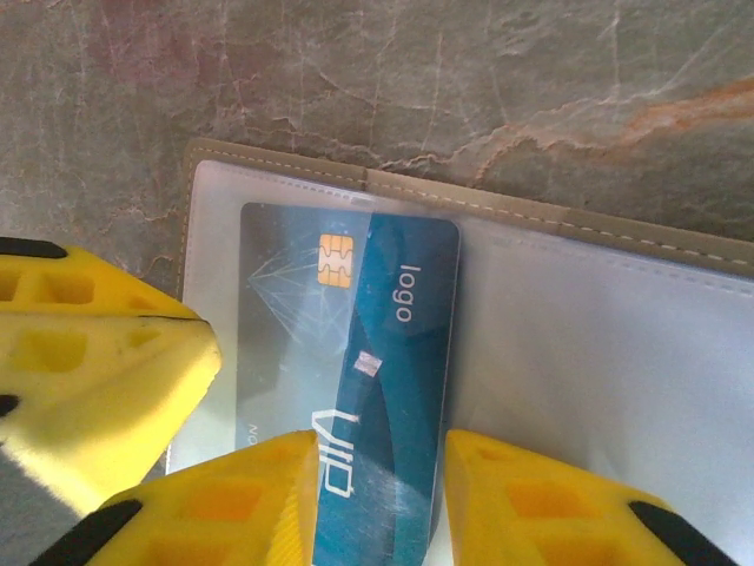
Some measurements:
Q: Vertically, in the tool's frame, how far is it from the tool tip's line to the blue credit card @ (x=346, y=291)? (Unit: centimeters)
A: Up by 2.5 centimetres.
Q: left/right distance from the fingertips to the blue credit card
(Unit: centimeters)
A: Left by 0.8 centimetres.
